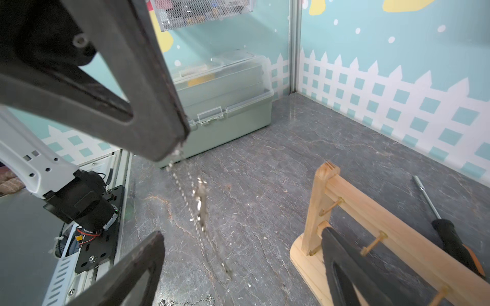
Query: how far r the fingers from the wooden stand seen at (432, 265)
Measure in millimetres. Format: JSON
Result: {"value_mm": 145}
